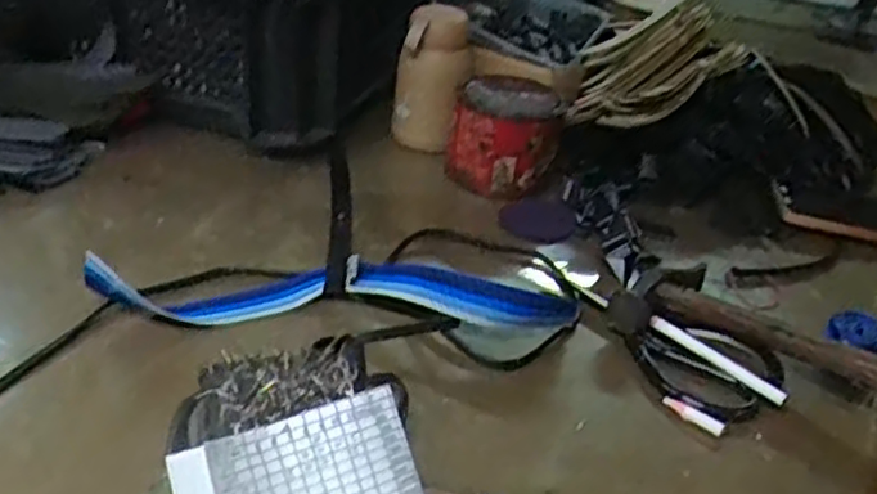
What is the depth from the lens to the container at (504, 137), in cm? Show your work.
Edge pixels: (504, 76), (504, 198)
True size across the view ≈ 11.7 cm
Size in the image = 198 - 76 = 122 px
Focal length ≈ 860 px
Depth = focal length · true size / size in the image = 860 · 11.7 / 122 = 82.5 cm
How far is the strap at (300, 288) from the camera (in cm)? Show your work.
Edge pixels: (96, 291), (568, 298)
True size across the view ≈ 34.0 cm
Size in the image = √((568 - 96)² + (298 - 291)²) = 472 px
Depth = focal length · true size / size in the image = 860 · 34.0 / 472 = 61.9 cm
